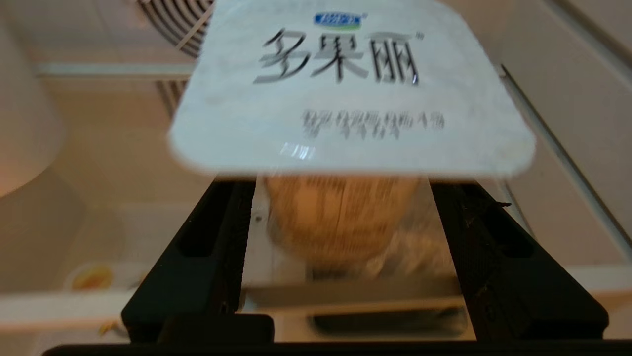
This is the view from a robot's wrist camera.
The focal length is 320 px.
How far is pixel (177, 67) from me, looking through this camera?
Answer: approximately 10.4 in
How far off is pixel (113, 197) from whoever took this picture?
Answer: approximately 13.2 in
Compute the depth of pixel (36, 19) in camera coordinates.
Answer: approximately 9.5 in
